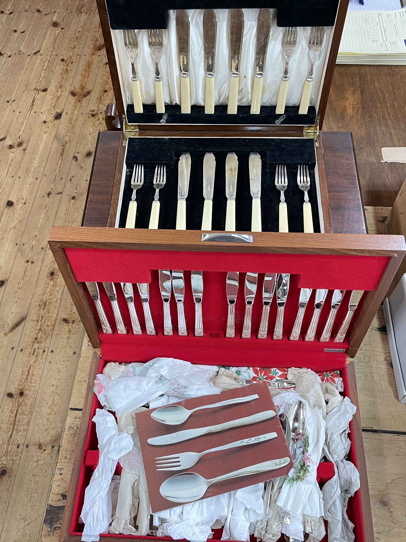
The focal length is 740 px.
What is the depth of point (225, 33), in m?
1.314
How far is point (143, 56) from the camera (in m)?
1.345
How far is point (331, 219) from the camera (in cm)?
131.3
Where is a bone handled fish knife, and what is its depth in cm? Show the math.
Location: (235, 57)
Endpoints: (232, 113), (237, 9)
Apparent size = √((237 − 232)² + (113 − 9)²) = 104 px
Physical size ≈ 18.5 cm
Depth = focal length × physical size ÷ apparent size = 740 × 18.5 ÷ 104 = 131.6 cm
